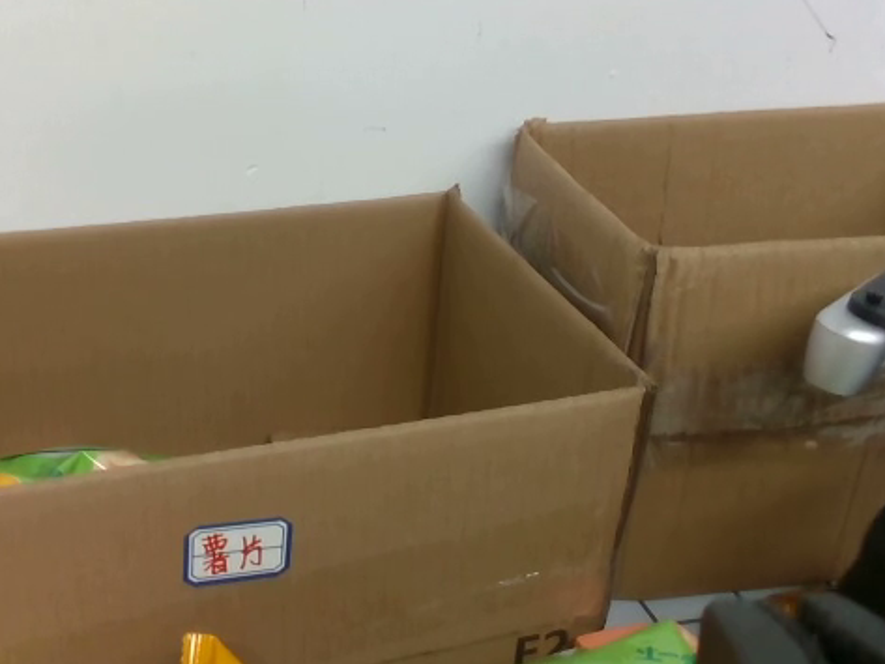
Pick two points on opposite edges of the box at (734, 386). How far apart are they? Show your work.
Physical size ~ 25.1 cm
Endpoints: (722, 115), (744, 586)
Size in pixels = sqrt((744 - 722)**2 + (586 - 115)**2) = 472 px
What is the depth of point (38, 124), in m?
0.539
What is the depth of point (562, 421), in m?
0.425
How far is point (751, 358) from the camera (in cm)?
47.9
